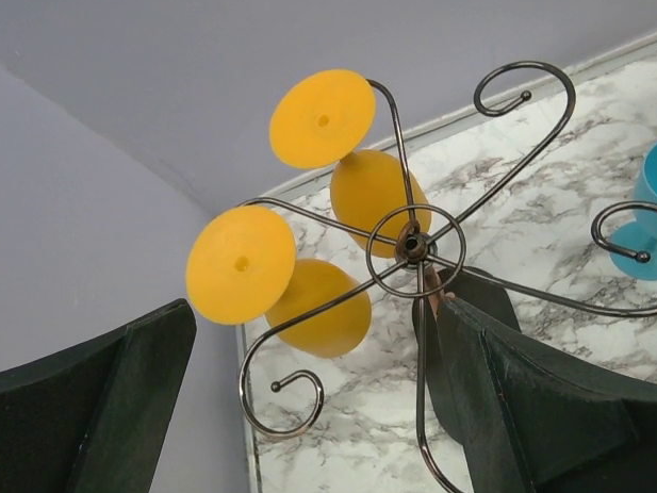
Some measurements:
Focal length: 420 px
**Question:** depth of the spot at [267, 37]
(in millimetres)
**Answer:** 499 mm

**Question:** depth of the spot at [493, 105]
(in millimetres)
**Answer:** 636 mm

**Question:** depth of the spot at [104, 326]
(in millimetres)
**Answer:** 452 mm

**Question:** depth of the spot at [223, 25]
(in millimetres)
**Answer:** 474 mm

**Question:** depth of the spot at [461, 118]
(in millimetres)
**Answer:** 644 mm

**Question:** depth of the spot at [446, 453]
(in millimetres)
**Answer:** 467 mm

